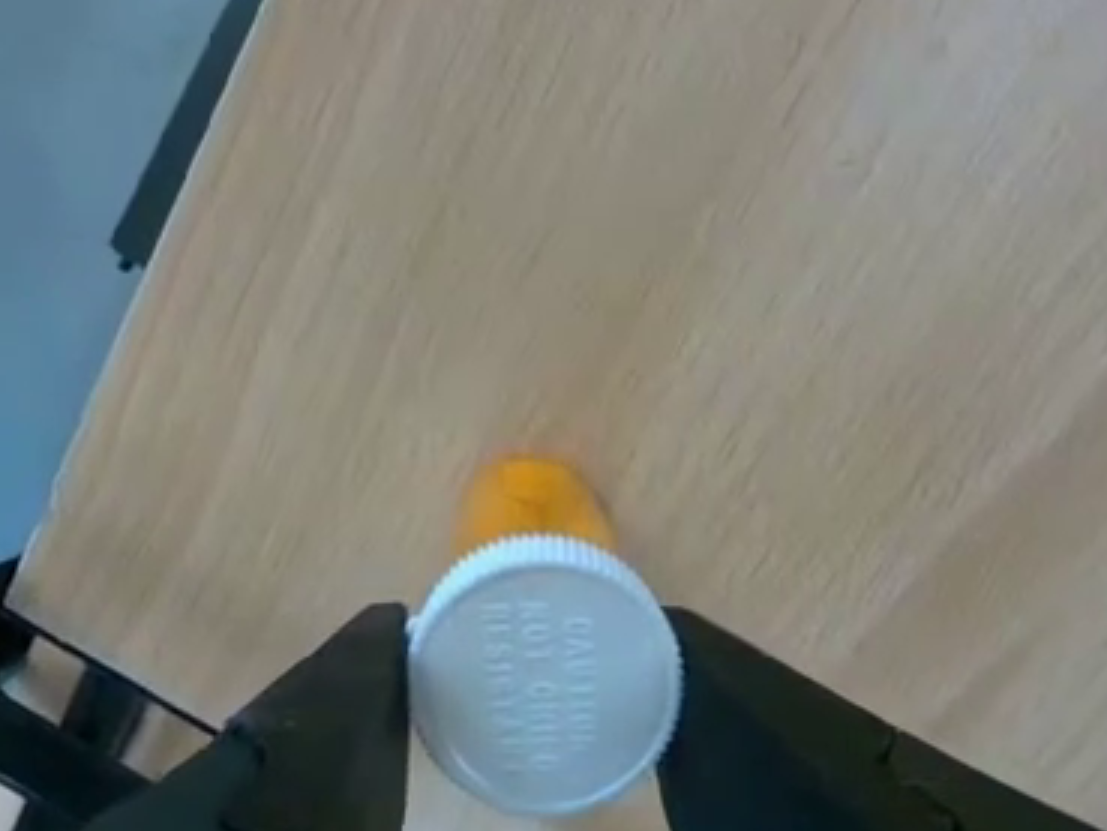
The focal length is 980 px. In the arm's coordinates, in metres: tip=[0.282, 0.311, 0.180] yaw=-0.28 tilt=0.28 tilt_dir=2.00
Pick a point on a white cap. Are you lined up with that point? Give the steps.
White cap: pixel (541, 676)
Going straight down, the gripper lands at: (546, 654)
Error right in the picture: about 0.002 m
Error up in the picture: about 0.005 m, after correcting for the viewing angle (in raw pixels, the point is below the landing spot)
Picture right, in the arm's axes = (cos(yaw), sin(yaw)) = (cos(-0.28), sin(-0.28)) = (0.961, -0.276)
Picture up, in the arm's axes = (-sin(yaw), cos(yaw)) = (0.276, 0.961)
Move = error right * picture right + error up * picture up = 0.002 * (0.961, -0.276) + 0.005 * (0.276, 0.961) = (0.003, 0.004) m
Goal = tip + move = (0.282, 0.311) + (0.003, 0.004) = (0.285, 0.315) m
Distance to move = sqrt(0.003^2 + 0.004^2) = 0.005 m
Lined up (within 0.02 m)? 0.005 < 0.02, so yes
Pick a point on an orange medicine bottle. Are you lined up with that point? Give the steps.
Orange medicine bottle: pixel (532, 499)
Going straight down, the gripper lands at: (546, 654)
Error right in the picture: about -0.005 m
Error up in the picture: about 0.013 m
Picture right, in the arm's axes = (cos(yaw), sin(yaw)) = (cos(-0.28), sin(-0.28)) = (0.961, -0.276)
Picture up, in the arm's axes = (-sin(yaw), cos(yaw)) = (0.276, 0.961)
Move = error right * picture right + error up * picture up = -0.005 * (0.961, -0.276) + 0.013 * (0.276, 0.961) = (-0.001, 0.014) m
Goal = tip + move = (0.282, 0.311) + (-0.001, 0.014) = (0.281, 0.325) m
Distance to move = sqrt((-0.001)^2 + 0.014^2) = 0.014 m
Lined up (within 0.02 m)? 0.014 < 0.02, so yes
